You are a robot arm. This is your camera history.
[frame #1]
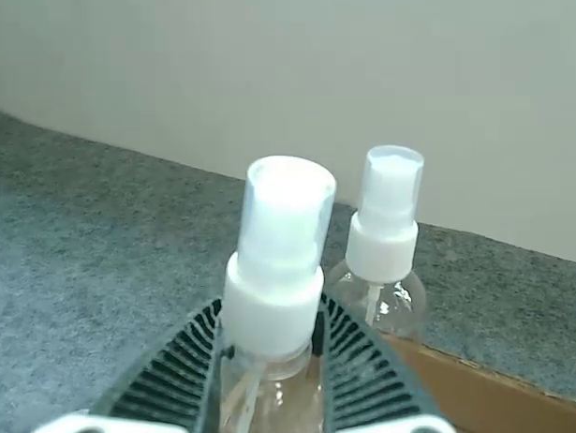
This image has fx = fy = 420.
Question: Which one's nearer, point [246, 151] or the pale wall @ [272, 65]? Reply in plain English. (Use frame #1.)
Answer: The pale wall @ [272, 65], by the look of it.

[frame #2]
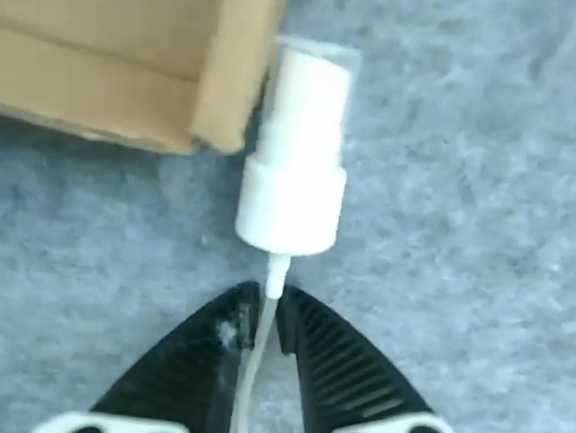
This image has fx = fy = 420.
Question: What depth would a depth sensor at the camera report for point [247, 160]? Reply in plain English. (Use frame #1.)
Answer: Looks like 15.5 inches.

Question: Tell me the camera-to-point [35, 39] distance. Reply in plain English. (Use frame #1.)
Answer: The camera is 17.5 inches from point [35, 39].

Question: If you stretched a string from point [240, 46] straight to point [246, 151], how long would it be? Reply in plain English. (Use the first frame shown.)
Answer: Close to 3.6 inches.

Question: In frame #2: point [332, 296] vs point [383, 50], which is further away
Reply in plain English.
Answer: Point [332, 296] is farther.

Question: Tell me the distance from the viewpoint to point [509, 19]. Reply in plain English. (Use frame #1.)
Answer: Maybe 9.8 inches.

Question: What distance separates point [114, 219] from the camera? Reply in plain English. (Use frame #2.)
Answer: Its depth is about 4.3 inches.

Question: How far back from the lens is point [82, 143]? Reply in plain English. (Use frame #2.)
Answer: It's about 4.0 inches away.

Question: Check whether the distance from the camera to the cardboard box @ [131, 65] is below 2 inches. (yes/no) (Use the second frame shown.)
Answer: no

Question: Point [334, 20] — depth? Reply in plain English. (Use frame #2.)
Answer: Roughly 3.4 inches from the viewpoint.

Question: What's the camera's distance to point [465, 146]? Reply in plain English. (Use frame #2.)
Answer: 3.8 inches or so.

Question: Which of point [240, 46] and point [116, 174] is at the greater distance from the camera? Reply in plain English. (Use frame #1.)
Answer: Point [116, 174].

